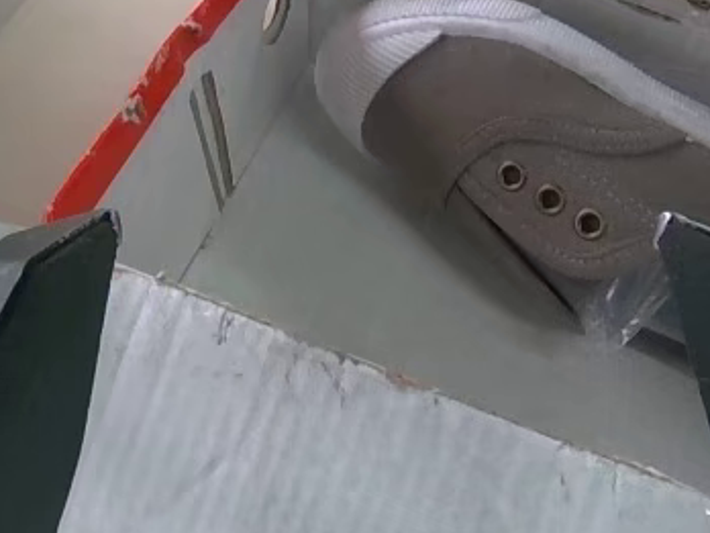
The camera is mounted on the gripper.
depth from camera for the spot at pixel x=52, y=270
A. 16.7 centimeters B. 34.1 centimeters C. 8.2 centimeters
C.
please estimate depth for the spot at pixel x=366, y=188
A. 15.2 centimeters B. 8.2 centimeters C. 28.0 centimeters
C.
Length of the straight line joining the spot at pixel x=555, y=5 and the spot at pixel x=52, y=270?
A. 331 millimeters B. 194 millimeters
B.
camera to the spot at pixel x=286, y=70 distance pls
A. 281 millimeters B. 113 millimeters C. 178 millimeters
A.
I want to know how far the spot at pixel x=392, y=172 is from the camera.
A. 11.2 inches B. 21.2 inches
A.
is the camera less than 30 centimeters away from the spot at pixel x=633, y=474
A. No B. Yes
B.
